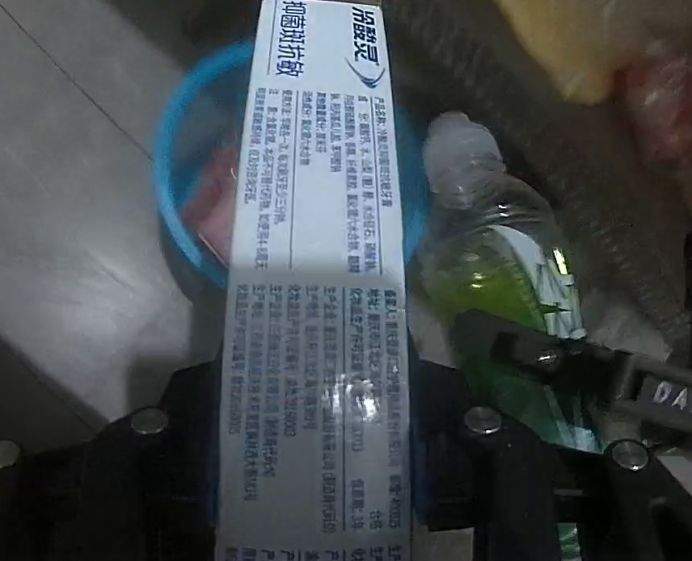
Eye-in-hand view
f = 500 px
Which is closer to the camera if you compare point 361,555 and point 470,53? Point 361,555
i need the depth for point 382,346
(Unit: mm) 89 mm
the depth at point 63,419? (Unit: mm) 500 mm
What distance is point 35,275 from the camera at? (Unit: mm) 501 mm
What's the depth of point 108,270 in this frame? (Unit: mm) 539 mm
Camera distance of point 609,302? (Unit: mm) 543 mm
